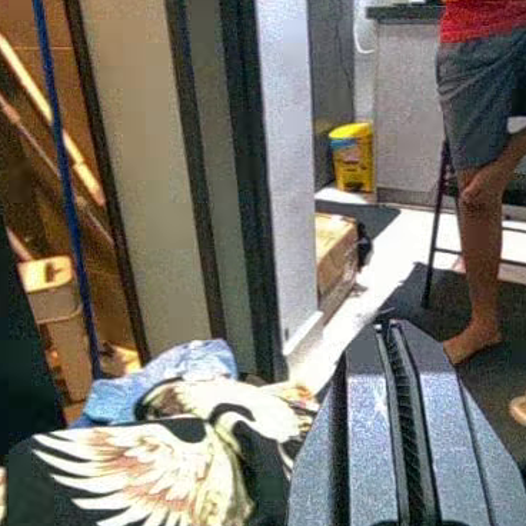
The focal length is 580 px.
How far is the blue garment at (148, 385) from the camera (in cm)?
48.2
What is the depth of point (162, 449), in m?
0.319
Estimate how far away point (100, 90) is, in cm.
105.5
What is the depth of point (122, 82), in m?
1.013
